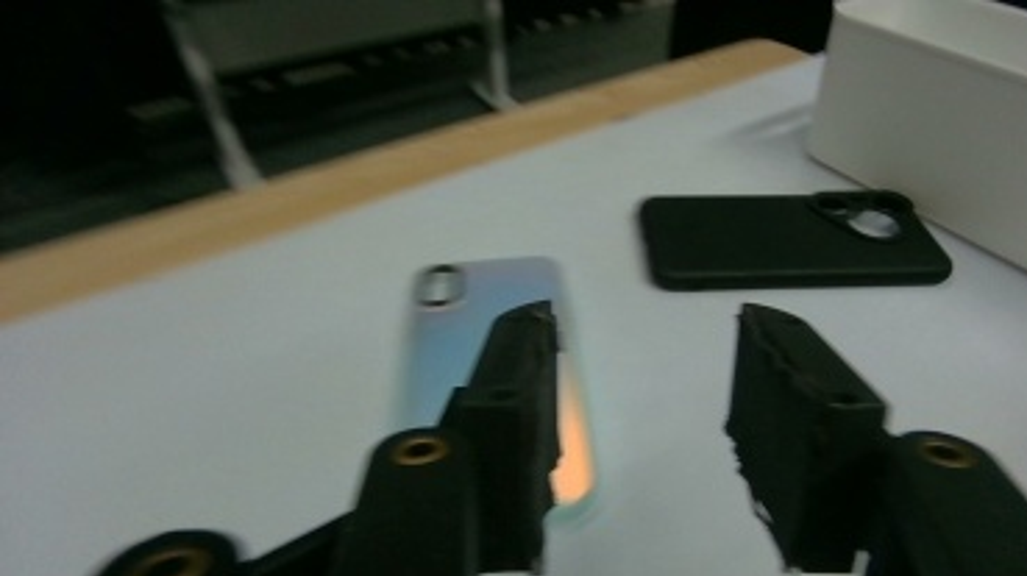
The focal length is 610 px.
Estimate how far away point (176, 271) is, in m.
0.32
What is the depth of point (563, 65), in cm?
208.4
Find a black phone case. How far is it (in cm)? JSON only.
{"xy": [822, 240], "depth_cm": 33.0}
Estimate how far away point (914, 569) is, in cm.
6.2
